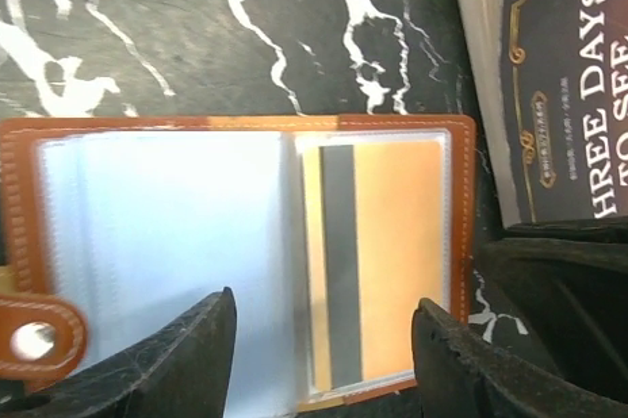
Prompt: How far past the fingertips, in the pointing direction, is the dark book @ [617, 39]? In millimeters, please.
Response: 124

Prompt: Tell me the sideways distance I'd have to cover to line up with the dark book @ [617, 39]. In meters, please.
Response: right 0.121

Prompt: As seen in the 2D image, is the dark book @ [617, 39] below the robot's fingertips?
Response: no

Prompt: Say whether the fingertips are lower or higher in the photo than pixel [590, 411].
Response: higher

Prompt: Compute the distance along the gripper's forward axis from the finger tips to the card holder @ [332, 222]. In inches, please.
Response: 1.5

